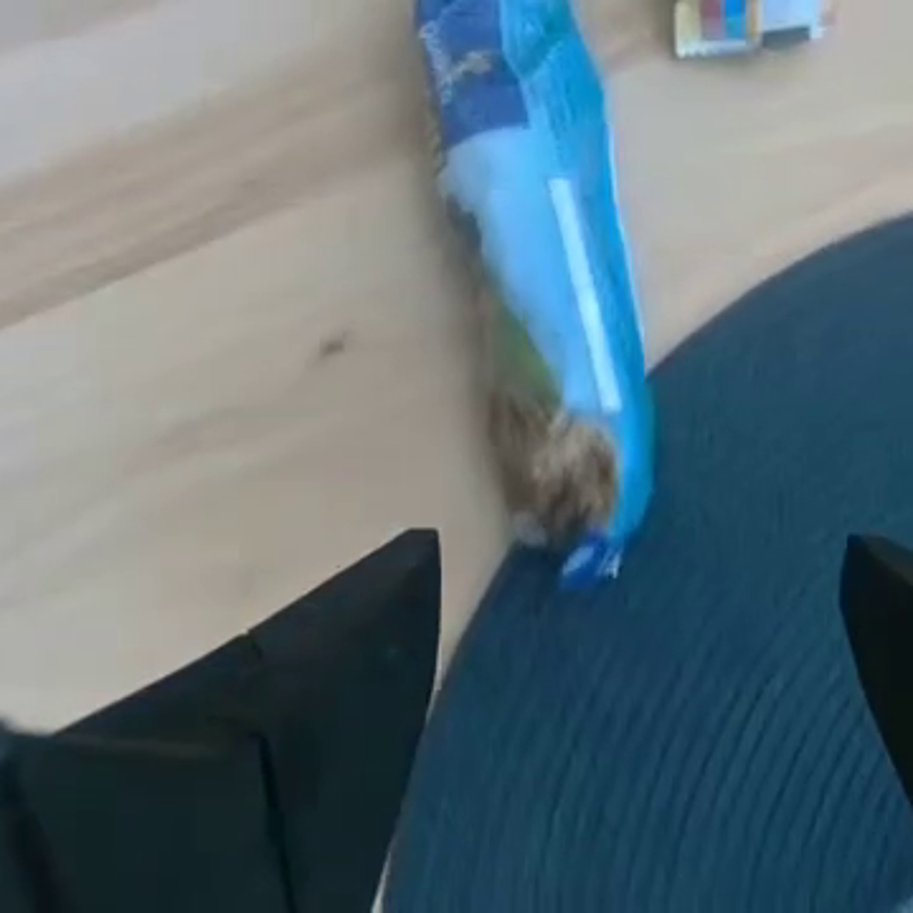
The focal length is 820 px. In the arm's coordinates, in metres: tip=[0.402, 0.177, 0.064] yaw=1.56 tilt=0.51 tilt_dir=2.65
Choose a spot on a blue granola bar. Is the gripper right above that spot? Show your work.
Blue granola bar: pixel (551, 282)
Spot straight below the gripper: (531, 569)
Error right in the image ~ -0.003 m
Error up in the image ~ 0.053 m
Image right, in the arm's axes = (cos(yaw), sin(yaw)) = (cos(1.56), sin(1.56)) = (0.011, 1.000)
Image up, in the arm's axes = (-sin(yaw), cos(yaw)) = (-1.000, 0.011)
Move = error right * image right + error up * image up = -0.003 * (0.011, 1.000) + 0.053 * (-1.000, 0.011) = (-0.053, -0.002) m
New position = tip + move = (0.402, 0.177) + (-0.053, -0.002) = (0.349, 0.175) m
Length of the move = sqrt((-0.053)**2 + (-0.002)**2) = 0.053 m
Lined up (within 0.02 m)? 0.053 >= 0.02, so no
